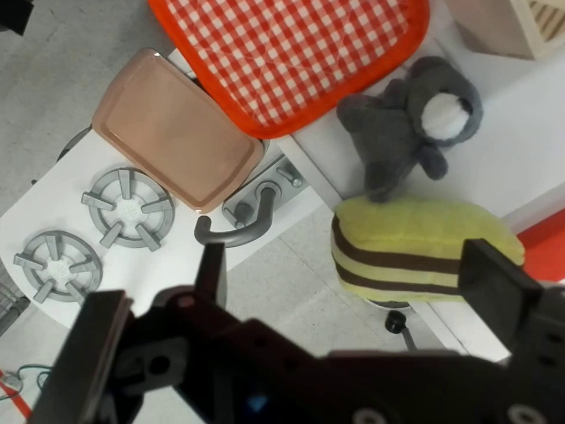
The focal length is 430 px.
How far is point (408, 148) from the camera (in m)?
0.190
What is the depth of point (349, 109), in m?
0.195
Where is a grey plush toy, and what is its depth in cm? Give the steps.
Pixel: (423, 116)
Edge pixels: (396, 79), (437, 179)
Span in pixels = sqrt((437 - 396)^2 + (179 - 79)^2) = 108 px
True span: about 5.0 cm
Distance = focal length * true span / span in pixels = 430 * 5.0 / 108 = 19.9 cm
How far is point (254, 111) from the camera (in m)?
0.217
